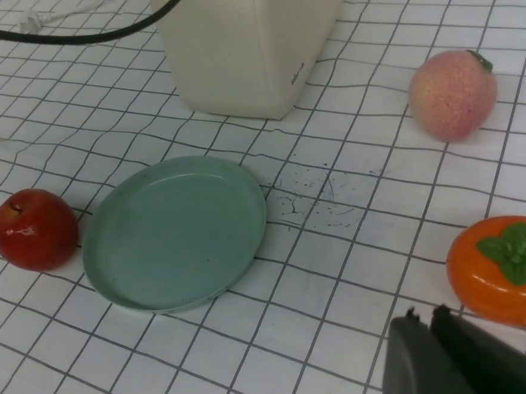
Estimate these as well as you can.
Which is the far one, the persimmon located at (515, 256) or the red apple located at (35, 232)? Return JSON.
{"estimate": "red apple"}
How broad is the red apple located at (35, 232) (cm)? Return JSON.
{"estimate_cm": 8.3}
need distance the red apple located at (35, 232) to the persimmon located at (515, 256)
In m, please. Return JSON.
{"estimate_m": 0.404}
